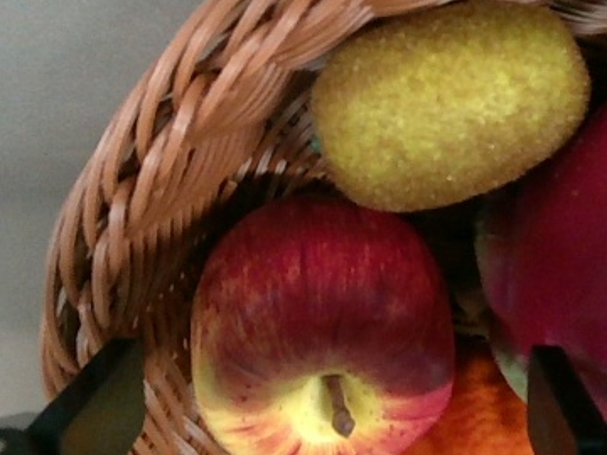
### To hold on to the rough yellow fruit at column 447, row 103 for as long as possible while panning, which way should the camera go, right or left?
right

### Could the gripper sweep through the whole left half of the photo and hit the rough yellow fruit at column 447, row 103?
no

